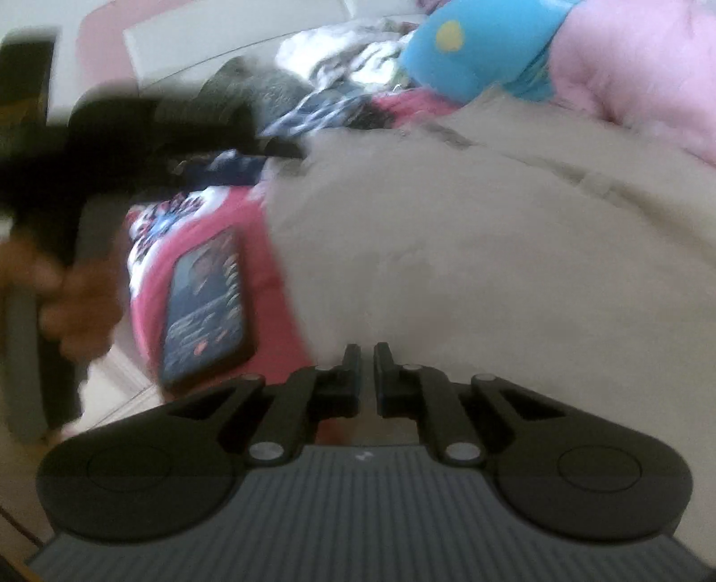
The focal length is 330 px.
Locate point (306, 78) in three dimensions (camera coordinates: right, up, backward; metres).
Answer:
(-0.121, 0.430, -0.620)

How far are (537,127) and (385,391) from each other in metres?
0.39

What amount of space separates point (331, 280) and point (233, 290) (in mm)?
74

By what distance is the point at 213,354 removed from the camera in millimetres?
183

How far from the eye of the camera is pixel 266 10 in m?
0.67

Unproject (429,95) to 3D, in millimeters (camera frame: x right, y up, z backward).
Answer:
(131, 358, -573)

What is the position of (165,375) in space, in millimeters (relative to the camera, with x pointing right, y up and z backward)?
(-125, -62, -179)

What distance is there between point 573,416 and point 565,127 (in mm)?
403

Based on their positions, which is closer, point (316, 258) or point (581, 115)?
point (316, 258)

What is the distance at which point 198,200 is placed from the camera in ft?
1.34

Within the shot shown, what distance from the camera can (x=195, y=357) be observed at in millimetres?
186

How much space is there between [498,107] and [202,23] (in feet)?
2.53

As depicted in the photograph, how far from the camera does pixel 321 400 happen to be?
0.280ft

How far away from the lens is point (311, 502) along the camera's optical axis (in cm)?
4.4

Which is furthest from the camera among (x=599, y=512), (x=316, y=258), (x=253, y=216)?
(x=253, y=216)

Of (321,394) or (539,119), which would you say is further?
(539,119)

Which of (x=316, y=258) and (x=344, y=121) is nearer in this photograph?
(x=316, y=258)

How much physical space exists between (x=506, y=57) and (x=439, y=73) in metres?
0.13

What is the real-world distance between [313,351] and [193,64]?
0.85 m

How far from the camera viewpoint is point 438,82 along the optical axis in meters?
0.49

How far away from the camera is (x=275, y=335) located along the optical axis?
0.626 feet

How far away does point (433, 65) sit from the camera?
467 millimetres

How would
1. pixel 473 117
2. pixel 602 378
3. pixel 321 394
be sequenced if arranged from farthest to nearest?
1. pixel 473 117
2. pixel 602 378
3. pixel 321 394
